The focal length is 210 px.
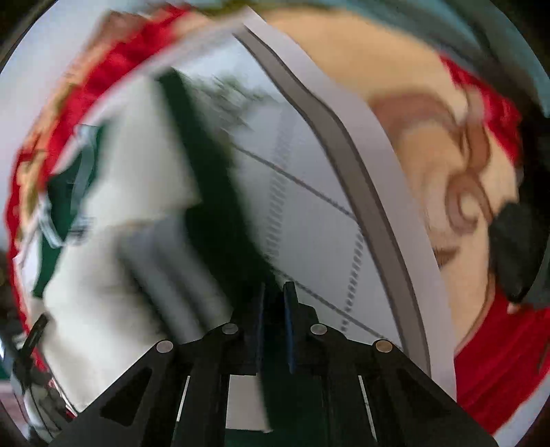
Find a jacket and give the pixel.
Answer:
(213,192)

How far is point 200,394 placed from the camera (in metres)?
0.04
